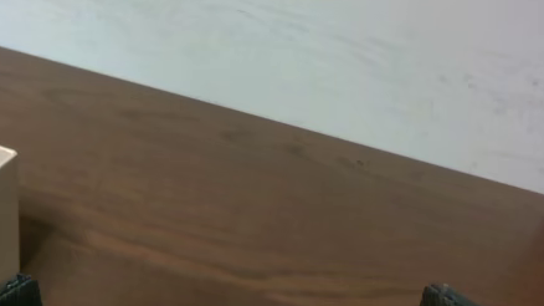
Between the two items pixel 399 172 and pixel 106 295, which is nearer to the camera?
pixel 106 295

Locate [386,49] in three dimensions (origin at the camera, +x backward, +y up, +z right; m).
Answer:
(-0.580, 0.143, 0.156)

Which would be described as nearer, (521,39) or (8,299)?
(8,299)

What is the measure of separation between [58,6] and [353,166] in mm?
465

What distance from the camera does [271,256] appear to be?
0.361 meters

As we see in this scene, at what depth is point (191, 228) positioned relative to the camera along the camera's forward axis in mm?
360

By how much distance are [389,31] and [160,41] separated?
1.033 feet

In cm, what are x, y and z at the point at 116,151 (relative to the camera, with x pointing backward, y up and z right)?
(-42.4, 0.2, -17.0)

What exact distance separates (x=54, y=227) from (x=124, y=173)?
3.98 inches

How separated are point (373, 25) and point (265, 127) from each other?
0.200 m

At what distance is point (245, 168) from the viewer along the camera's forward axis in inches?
18.81

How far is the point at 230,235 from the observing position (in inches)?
14.48

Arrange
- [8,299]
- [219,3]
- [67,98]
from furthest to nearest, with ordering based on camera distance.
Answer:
[219,3] → [67,98] → [8,299]

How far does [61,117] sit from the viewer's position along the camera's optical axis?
448 mm

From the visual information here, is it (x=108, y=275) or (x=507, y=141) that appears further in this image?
(x=507, y=141)

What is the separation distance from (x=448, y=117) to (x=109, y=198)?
1.646 ft

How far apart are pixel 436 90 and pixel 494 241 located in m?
0.222

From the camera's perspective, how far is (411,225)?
48.3 centimetres

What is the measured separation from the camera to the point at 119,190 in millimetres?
371

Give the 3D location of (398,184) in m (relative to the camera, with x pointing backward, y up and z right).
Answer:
(-0.566, -0.043, 0.168)

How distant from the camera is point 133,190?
0.378 m

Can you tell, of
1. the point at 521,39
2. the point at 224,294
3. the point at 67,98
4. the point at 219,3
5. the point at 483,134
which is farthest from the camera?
the point at 483,134

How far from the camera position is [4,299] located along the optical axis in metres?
0.075
